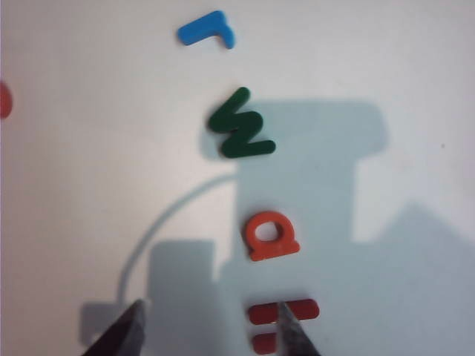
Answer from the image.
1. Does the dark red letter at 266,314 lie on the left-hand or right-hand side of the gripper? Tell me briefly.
In this image, the dark red letter at 266,314 sits on the gripper's right.
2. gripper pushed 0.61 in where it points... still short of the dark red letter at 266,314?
yes
